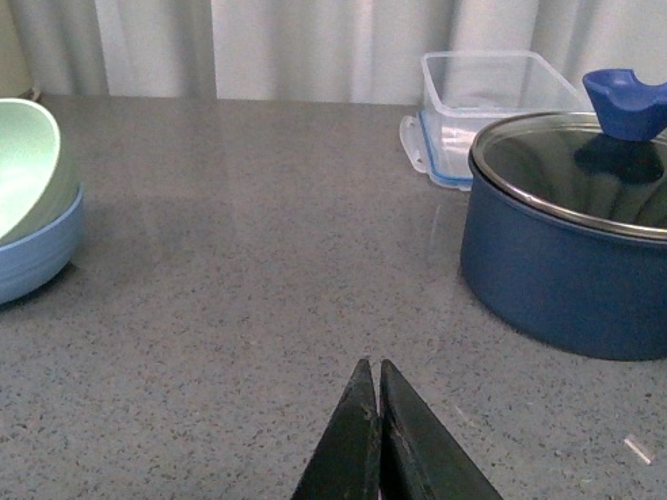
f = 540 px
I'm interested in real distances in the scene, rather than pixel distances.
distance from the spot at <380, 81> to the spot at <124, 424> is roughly 551 mm
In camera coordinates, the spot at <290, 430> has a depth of 265 mm.
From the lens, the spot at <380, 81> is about 695 mm away.
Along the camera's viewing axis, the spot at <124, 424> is 264 mm out.
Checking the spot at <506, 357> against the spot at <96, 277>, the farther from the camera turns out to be the spot at <96, 277>.
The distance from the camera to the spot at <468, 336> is 328 mm.
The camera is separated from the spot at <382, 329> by 330 mm.
